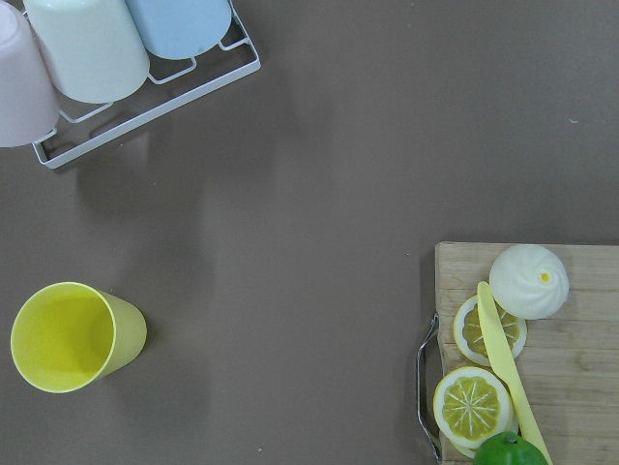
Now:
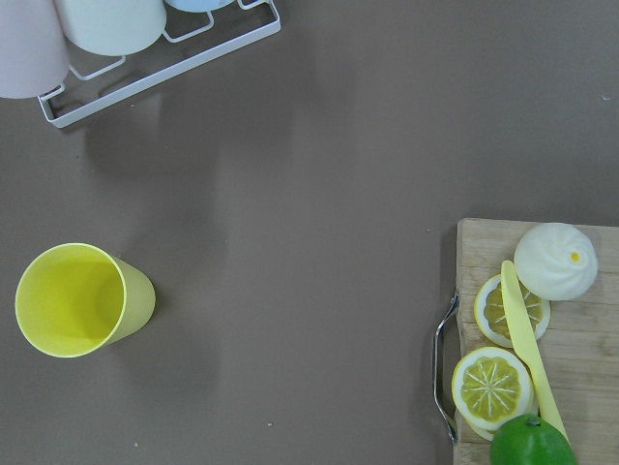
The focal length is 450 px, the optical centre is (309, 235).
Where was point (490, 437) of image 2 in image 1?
[472, 455]
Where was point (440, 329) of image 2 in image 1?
[422, 351]
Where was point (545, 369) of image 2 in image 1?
[524, 386]
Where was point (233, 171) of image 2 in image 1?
[219, 204]
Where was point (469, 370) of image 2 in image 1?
[449, 390]
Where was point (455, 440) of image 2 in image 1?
[439, 459]
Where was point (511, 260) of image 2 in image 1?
[486, 281]
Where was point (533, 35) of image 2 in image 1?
[501, 64]
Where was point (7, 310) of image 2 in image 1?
[5, 346]
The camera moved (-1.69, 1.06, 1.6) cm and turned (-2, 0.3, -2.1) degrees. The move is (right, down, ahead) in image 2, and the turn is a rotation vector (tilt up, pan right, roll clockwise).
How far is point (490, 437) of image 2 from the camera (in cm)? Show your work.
Same point in image 1: (472, 455)
Lens distortion: small
With the camera's turn undone = (472, 455) rotated by (2, -0.3, 2.1) degrees = (459, 441)
Shift in x = 459 − 490 = -31 px
Pixels from centre = 459 − 309 = 150 px
Depth = (focal length × move right − pixels from centre × move ahead) / shift = (450 × (-1.69) − 150 × 1.6) / (-31) = (-760.5 − 240) / (-31) = -1000.5 / (-31) = 32.3 cm
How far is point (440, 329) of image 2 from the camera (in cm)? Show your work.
Same point in image 1: (422, 351)
Lens distortion: small
With the camera's turn undone = (422, 351) rotated by (2, -0.3, 2.1) degrees = (415, 338)
Shift in x = 415 − 440 = -25 px
Pixels from centre = 415 − 309 = 106 px
Depth = (focal length × move right − pixels from centre × move ahead) / shift = (450 × (-1.69) − 106 × 1.6) / (-25) = (-760.5 − 169.6) / (-25) = -930.1 / (-25) = 37.2 cm
